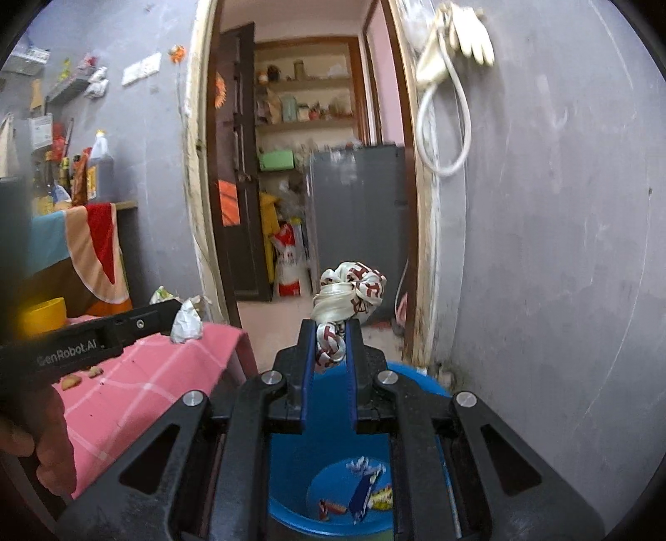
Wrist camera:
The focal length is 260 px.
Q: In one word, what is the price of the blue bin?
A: Unknown
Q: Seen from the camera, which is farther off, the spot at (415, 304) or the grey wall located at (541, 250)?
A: The spot at (415, 304)
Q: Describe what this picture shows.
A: A gripper holds a crumpled wrapper above a blue bin with a few wrappers inside, in a grey-walled room with a doorway leading to shelves and a large grey appliance.
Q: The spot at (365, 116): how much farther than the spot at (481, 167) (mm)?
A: 1114mm
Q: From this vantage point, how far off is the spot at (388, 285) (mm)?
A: 1179mm
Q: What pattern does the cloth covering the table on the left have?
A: It has a pattern of pale lines crossing to form large checks.
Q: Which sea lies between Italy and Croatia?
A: The Adriatic Sea lies between Italy and Croatia.
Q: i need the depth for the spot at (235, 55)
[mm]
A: 1193mm
